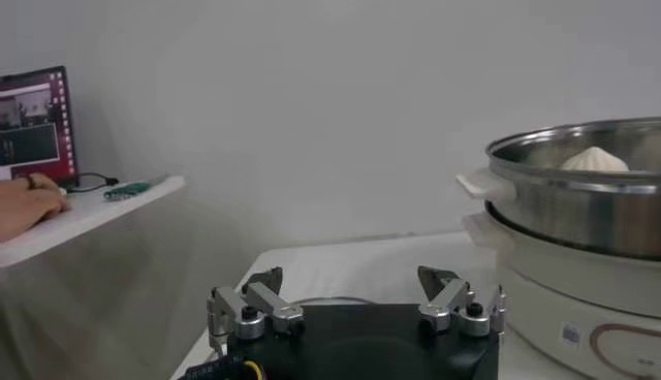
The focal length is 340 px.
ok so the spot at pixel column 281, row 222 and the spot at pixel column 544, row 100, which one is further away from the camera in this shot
spot at pixel column 281, row 222
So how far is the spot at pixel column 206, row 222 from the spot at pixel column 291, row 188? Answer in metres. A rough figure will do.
0.23
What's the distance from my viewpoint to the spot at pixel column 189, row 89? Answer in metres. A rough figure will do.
0.72
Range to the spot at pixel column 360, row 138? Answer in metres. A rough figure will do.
0.70
